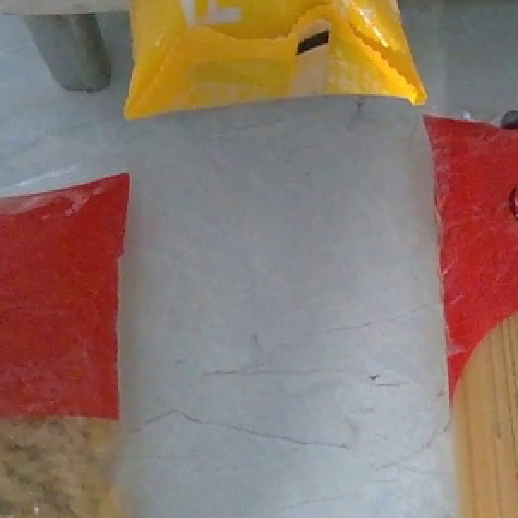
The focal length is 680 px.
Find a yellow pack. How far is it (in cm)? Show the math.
Location: (252, 14)
Edges: (132, 23), (400, 23)
Span in the image = 400 − 132 = 268 px
Actual span ≈ 6.8 cm
Depth = focal length × actual span / span in the image = 680 × 6.8 / 268 = 17.3 cm
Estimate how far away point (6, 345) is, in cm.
19.0
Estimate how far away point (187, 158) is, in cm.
25.5
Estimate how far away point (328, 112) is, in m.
0.268
